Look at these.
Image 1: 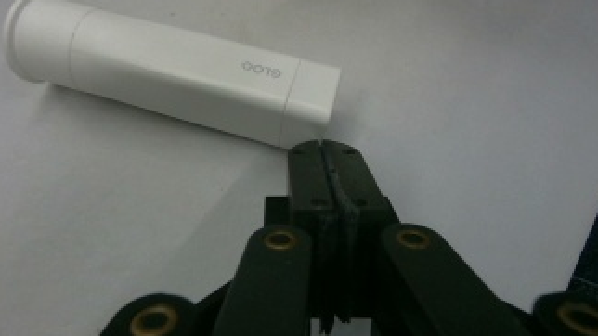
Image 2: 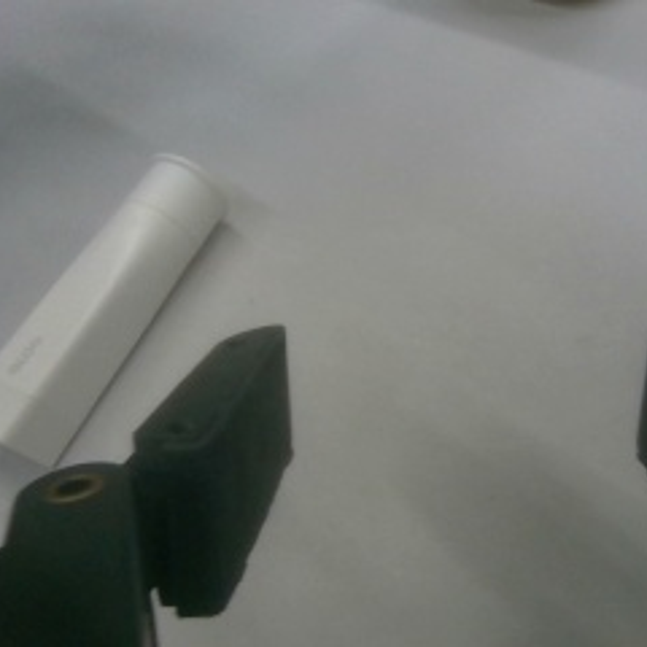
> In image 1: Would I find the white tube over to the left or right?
left
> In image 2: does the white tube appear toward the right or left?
left
